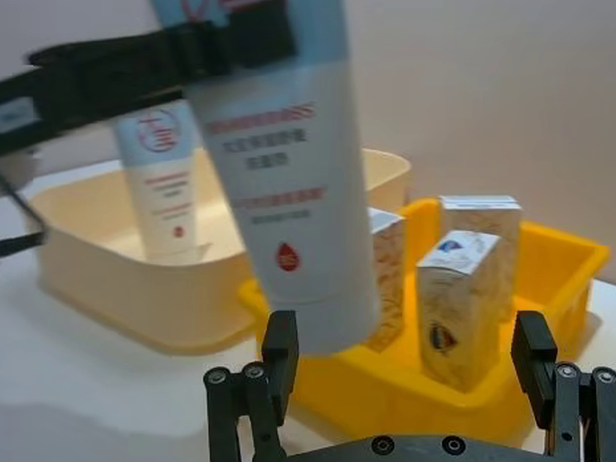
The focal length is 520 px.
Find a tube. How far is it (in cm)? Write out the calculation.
Position in the image: (153, 137)
Edge pixels: (130, 195), (192, 180)
Size in the image = √((192 - 130)² + (195 - 180)²) = 64 px
Physical size ≈ 5.4 cm
Depth = focal length × physical size / size in the image = 520 × 5.4 / 64 = 43.9 cm
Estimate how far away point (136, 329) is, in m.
0.406
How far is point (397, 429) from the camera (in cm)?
28.5
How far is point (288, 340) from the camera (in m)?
0.157
